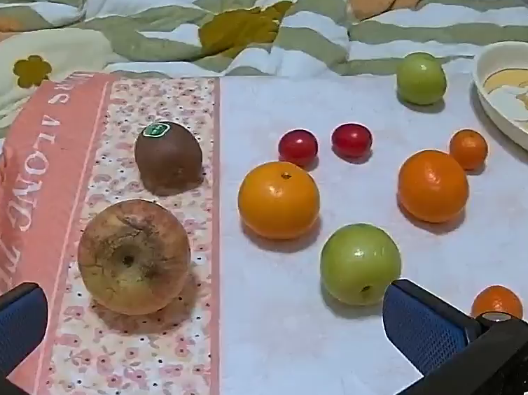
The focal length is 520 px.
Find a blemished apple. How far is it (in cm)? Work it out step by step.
Position in the image: (134, 256)
Edges: (108, 206), (160, 310)
Apparent span = √((160 - 108)² + (310 - 206)²) = 116 px
True span ≈ 7.1 cm
Depth = focal length · true span / apparent span = 520 · 7.1 / 116 = 31.8 cm
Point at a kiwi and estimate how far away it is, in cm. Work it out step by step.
Position in the image: (168, 157)
Edges: (158, 122), (179, 193)
Apparent span = √((179 - 158)² + (193 - 122)²) = 74 px
True span ≈ 6.0 cm
Depth = focal length · true span / apparent span = 520 · 6.0 / 74 = 42.2 cm
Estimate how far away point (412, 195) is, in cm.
37.4
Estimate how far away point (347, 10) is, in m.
0.983
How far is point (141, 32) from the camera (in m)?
0.946
